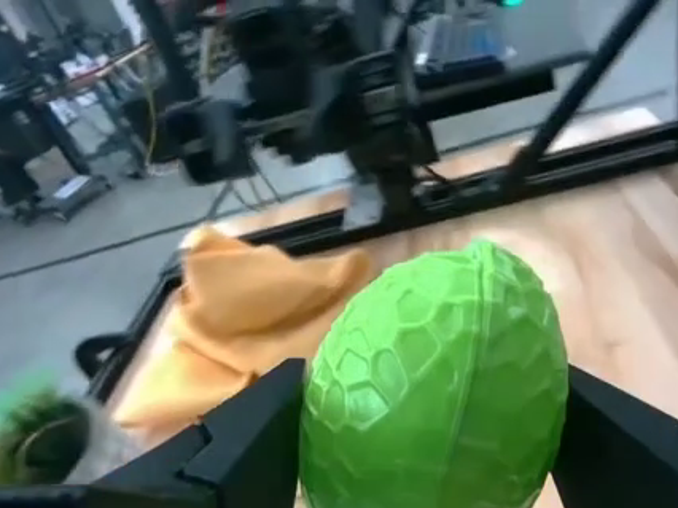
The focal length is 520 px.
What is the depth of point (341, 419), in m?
0.09
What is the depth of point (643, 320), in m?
0.46
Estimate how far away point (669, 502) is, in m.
0.06
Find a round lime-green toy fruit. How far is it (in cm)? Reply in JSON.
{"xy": [438, 384], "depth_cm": 7.9}
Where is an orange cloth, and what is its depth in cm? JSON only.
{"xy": [261, 301], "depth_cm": 61.1}
